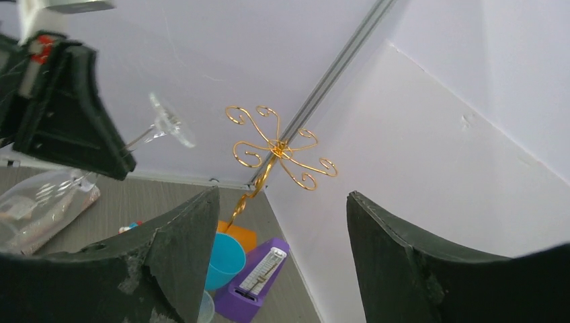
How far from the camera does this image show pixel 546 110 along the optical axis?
1.598 ft

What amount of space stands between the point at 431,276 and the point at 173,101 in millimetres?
743

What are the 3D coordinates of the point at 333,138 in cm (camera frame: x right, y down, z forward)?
(13.3, -6.7, 82.4)

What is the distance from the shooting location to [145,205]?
0.70 m

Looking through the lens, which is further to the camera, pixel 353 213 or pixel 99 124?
pixel 99 124

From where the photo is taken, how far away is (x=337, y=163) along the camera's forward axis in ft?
2.64

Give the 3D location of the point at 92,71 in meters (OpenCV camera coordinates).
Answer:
(-0.172, -0.080, 0.255)

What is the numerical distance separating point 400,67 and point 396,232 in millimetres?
704

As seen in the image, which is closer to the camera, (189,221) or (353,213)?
(189,221)

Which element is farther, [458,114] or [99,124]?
[458,114]

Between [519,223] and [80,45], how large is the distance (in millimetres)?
655

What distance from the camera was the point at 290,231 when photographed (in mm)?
896

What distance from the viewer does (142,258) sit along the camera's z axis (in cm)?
7.1

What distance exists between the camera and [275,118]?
891 mm

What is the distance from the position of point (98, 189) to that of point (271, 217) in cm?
47.7

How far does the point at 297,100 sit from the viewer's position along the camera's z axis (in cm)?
87.6

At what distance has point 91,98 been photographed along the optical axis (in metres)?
0.25
